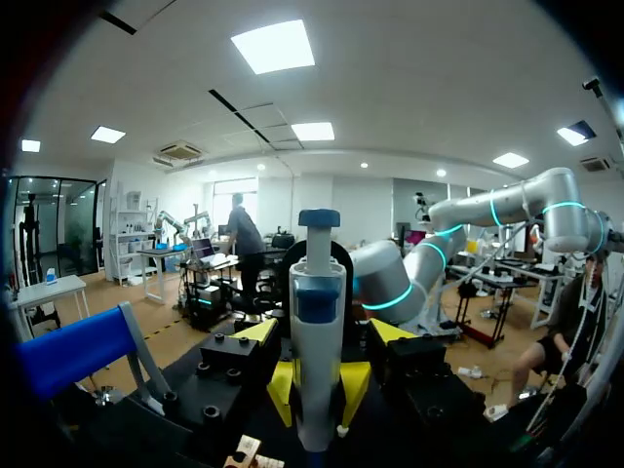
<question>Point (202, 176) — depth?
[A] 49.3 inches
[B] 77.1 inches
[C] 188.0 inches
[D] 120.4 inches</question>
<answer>[C] 188.0 inches</answer>
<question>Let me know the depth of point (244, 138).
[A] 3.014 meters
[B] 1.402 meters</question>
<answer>[A] 3.014 meters</answer>
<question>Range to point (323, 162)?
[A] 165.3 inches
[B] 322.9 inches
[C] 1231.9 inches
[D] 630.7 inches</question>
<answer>[A] 165.3 inches</answer>
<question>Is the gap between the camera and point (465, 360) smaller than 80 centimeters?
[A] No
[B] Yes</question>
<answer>[A] No</answer>
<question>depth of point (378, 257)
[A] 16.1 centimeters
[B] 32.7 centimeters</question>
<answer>[B] 32.7 centimeters</answer>
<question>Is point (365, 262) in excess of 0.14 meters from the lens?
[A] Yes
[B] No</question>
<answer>[A] Yes</answer>
